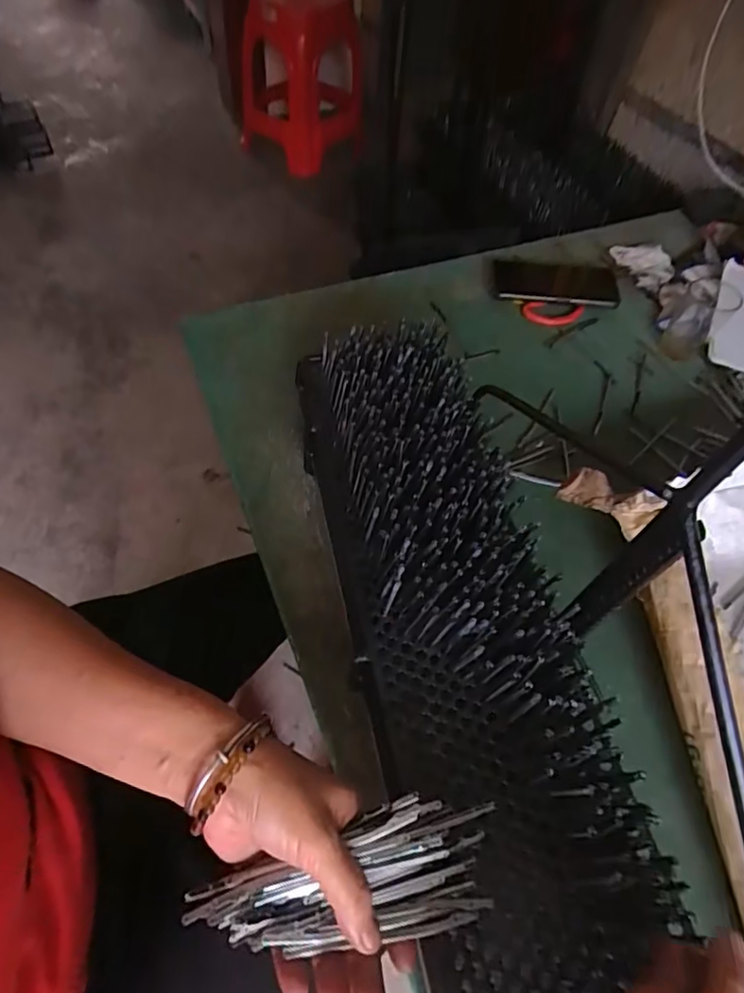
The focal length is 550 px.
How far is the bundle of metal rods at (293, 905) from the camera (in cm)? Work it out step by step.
Edge pixels: (183, 913), (496, 809)
Actual span ~ 17.3 cm
Apparent span = sqrt((496 - 183)**2 + (913 - 809)**2) = 330 px
Distance from the camera = focal length * actual span / apparent span = 550 * 17.3 / 330 = 28.8 cm
